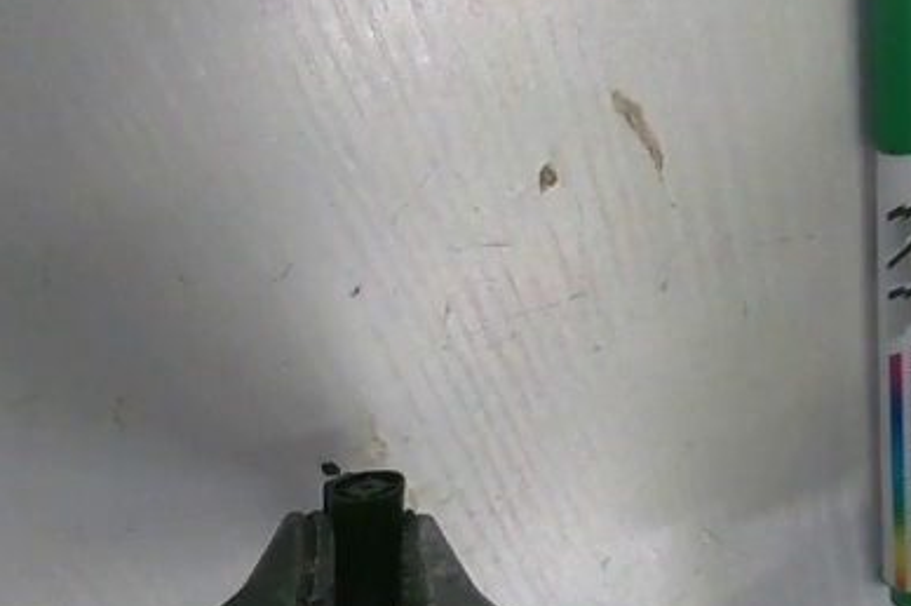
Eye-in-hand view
In the camera image, which side of the gripper is the green pen at (909, 250) on: left or right?
Answer: Right
in this photo, which way does the green pen at (909, 250) have to slide to end up at the short black pen cap at (367, 550): right or left?
Answer: Left
To get to the short black pen cap at (367, 550), what vertical direction in the photo does the green pen at (909, 250) need to move in?
Answer: Down
